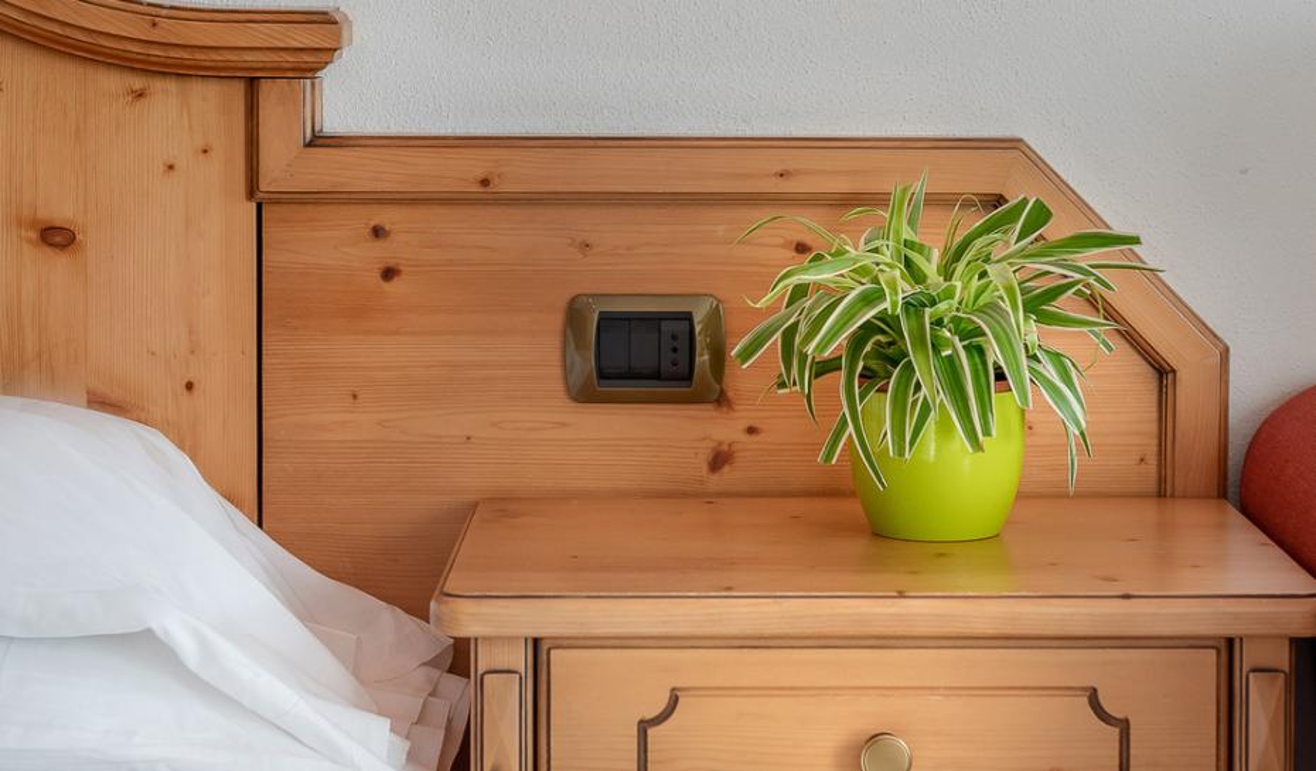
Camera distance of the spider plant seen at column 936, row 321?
About 52.4 inches.

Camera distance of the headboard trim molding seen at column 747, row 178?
About 59.9 inches.

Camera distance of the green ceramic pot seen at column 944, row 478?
About 53.6 inches.

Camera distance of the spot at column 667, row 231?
About 60.5 inches.

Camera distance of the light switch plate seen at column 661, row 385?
About 60.7 inches.

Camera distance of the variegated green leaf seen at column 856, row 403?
About 52.3 inches.

